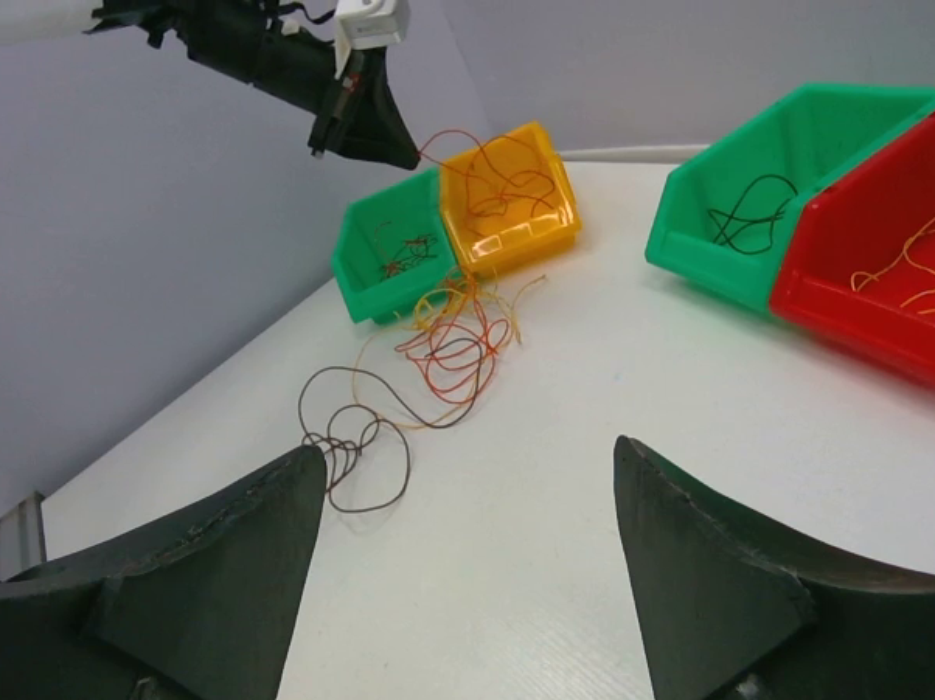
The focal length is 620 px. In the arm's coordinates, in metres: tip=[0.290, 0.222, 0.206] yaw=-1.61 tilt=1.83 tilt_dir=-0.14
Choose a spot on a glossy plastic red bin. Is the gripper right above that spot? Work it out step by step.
Glossy plastic red bin: at (853, 228)
Where the gripper would land: below the picture
Gap right in the picture ≈ 0.196 m
Gap up in the picture ≈ 0.247 m
Picture right, in the arm's axes = (cos(yaw), sin(yaw)) = (cos(-1.61), sin(-1.61)) = (-0.039, -0.999)
Picture up, in the arm's axes = (-sin(yaw), cos(yaw)) = (0.999, -0.039)
Move = gap right × picture right + gap up × picture up = 0.196 × (-0.039, -0.999) + 0.247 × (0.999, -0.039) = (0.239, -0.205) m
Target = tip + move = (0.290, 0.222) + (0.239, -0.205) = (0.529, 0.017) m
Length of the move = √(0.239² + (-0.205)²) = 0.315 m
Lined up (within 0.02 m)? 0.315 ≥ 0.02, so no
